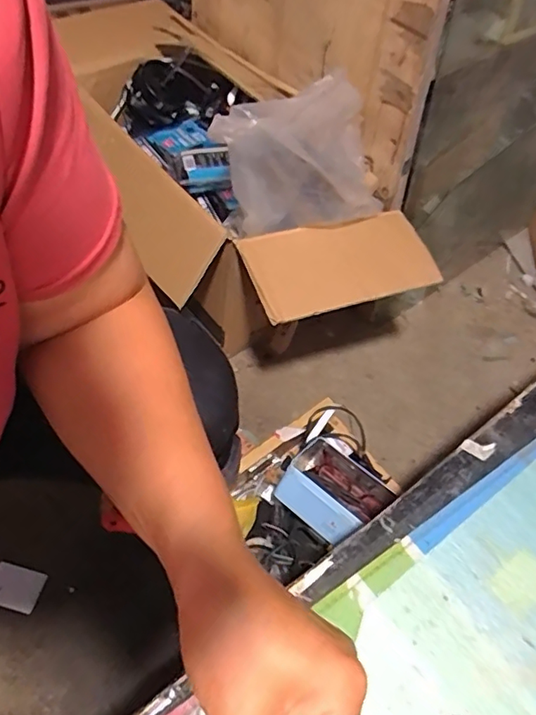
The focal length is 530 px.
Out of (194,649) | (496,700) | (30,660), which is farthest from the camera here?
(30,660)

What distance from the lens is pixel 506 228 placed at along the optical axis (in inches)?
44.22

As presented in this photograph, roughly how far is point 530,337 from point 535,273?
155 millimetres

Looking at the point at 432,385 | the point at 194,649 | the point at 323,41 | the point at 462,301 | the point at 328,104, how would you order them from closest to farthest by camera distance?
the point at 194,649, the point at 328,104, the point at 323,41, the point at 432,385, the point at 462,301

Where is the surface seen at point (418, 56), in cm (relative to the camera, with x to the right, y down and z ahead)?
(18.4, -36.6, 64.9)

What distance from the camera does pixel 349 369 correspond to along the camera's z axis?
3.143ft

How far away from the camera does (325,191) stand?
0.648m

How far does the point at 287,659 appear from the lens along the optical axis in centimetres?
23.0

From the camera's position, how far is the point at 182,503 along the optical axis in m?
0.267

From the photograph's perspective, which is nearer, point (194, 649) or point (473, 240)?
point (194, 649)

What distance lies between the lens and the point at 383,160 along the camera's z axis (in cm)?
77.0

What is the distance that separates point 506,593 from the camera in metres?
0.482

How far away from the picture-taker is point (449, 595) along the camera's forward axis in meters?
0.477

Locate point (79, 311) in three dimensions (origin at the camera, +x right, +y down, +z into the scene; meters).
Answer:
(-0.115, -0.028, 0.325)

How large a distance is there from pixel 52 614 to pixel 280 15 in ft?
2.928

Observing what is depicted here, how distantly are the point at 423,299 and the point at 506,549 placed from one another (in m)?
0.633

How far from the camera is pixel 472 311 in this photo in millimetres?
1072

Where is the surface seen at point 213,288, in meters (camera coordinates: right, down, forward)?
(-0.079, -0.100, 0.771)

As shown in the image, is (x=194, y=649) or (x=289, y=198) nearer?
(x=194, y=649)

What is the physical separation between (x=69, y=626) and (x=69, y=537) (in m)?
0.115

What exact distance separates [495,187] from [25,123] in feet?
3.354

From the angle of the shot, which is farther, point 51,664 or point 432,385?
point 432,385

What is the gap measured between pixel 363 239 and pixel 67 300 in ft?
1.585
